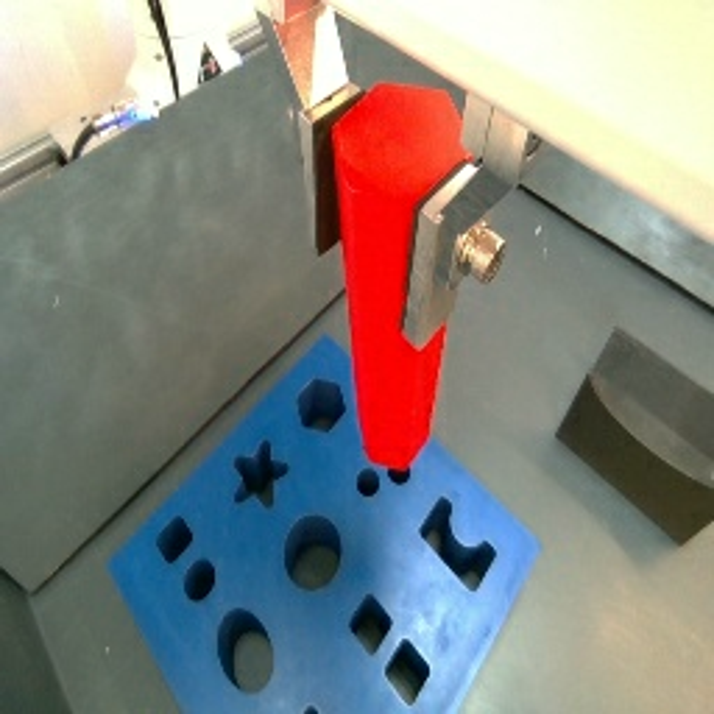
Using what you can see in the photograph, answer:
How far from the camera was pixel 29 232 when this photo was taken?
1.082ft

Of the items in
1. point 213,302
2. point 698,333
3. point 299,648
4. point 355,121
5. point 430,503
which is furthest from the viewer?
point 698,333

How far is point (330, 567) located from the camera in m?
0.353

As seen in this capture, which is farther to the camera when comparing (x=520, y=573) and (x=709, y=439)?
(x=709, y=439)

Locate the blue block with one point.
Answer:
(330,550)

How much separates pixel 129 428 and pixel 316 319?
7.90 inches

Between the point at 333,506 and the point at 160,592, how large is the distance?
0.130 metres

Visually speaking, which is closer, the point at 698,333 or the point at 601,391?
the point at 601,391

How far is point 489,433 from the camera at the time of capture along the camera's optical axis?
0.418 m

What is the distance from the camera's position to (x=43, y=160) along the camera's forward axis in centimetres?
65.9

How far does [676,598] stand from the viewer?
1.126ft

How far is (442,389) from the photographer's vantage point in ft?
1.455

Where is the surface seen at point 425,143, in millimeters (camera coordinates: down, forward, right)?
(-49, 130, 23)

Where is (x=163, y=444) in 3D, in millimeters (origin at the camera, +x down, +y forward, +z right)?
(58, 396, -169)

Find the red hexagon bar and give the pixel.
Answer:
[389, 266]

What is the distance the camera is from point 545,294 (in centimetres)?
50.2

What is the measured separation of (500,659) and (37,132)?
81.6 centimetres

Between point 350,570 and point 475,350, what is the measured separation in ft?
0.782

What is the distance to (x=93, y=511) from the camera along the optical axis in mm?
366
